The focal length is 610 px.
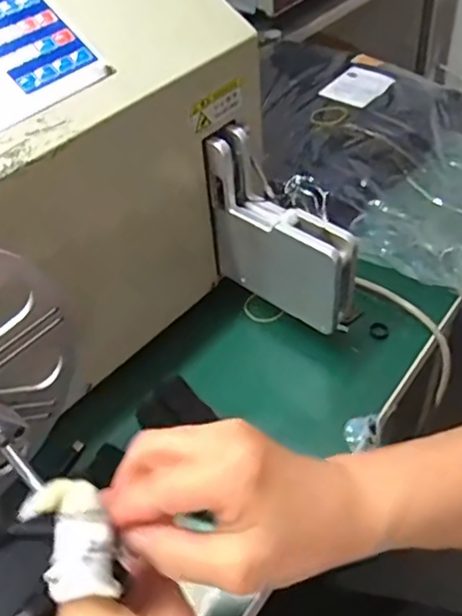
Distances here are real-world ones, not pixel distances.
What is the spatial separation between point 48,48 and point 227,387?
34.6cm

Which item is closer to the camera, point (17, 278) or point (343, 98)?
point (17, 278)

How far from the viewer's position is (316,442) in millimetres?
571

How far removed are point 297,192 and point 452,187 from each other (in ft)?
0.563

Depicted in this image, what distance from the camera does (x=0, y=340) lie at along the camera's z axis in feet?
1.165

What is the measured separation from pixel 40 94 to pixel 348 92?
448 mm

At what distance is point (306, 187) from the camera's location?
601 mm

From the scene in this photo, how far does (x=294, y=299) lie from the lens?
0.506m

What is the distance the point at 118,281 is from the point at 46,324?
0.829ft

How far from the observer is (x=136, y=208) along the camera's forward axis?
23.16 inches

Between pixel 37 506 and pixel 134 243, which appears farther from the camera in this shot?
pixel 134 243

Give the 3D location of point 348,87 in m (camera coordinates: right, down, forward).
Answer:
(0.142, -0.265, 0.712)

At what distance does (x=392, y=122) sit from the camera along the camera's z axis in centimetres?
66.6

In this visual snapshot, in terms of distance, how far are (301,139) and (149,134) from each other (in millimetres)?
195

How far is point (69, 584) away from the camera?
0.263 meters

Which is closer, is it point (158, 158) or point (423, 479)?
point (423, 479)

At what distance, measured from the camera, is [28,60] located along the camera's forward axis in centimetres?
37.0

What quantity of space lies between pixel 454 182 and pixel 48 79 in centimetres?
45.3

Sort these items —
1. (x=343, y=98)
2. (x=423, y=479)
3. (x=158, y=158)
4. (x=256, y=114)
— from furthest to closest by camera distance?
(x=343, y=98) → (x=158, y=158) → (x=256, y=114) → (x=423, y=479)

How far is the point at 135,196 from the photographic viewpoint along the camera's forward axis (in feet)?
1.904

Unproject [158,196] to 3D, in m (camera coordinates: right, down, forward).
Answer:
(-0.070, -0.108, 0.575)

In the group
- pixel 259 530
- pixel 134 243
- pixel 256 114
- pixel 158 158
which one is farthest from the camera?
pixel 134 243

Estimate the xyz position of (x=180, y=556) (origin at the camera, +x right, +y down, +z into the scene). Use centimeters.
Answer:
(-2.3, 10.8, 27.8)
